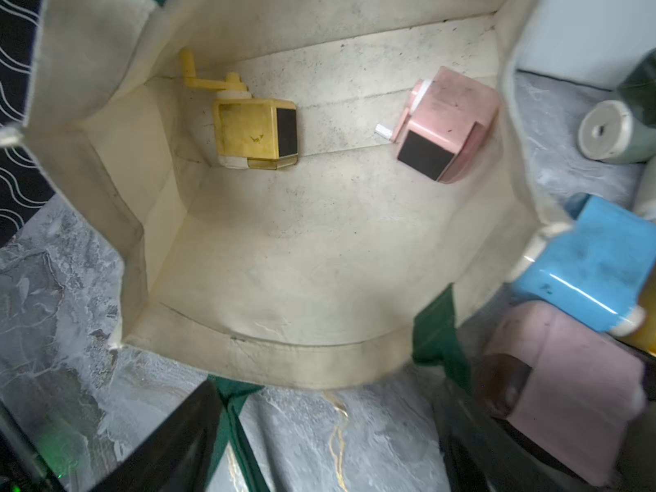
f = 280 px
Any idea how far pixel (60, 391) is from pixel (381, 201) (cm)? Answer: 34.1
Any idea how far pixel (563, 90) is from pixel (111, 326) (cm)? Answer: 54.9
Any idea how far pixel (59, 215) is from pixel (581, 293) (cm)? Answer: 53.5
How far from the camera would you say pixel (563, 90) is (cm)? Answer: 31.6
